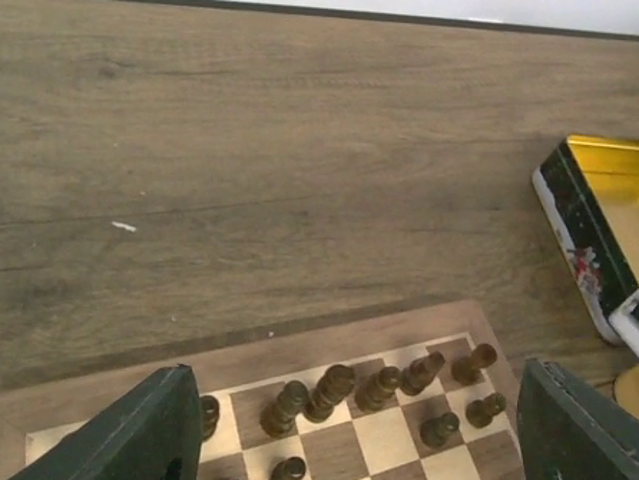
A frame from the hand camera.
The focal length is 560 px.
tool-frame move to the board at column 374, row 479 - Right 1 centimeter, down 19 centimeters and forward 13 centimeters
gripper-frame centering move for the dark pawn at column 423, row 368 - Right 4 centimeters and down 14 centimeters
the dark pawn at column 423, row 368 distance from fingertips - 22 centimeters
